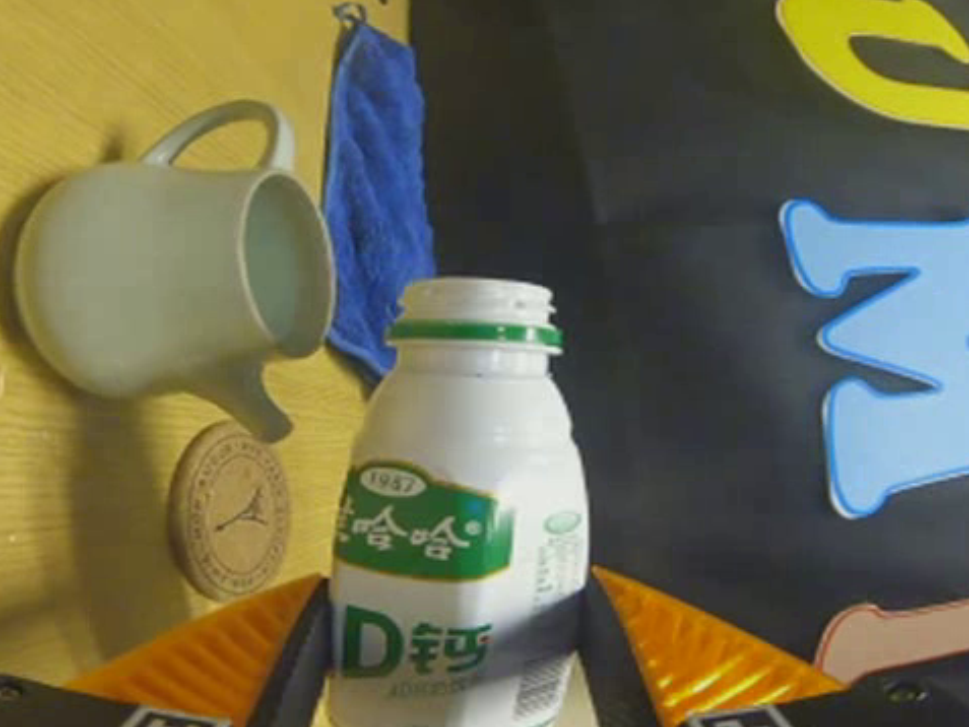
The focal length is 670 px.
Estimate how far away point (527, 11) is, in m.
0.705
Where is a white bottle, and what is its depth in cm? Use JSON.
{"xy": [462, 535], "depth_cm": 11.7}
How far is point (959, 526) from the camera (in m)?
0.438
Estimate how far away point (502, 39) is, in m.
0.700
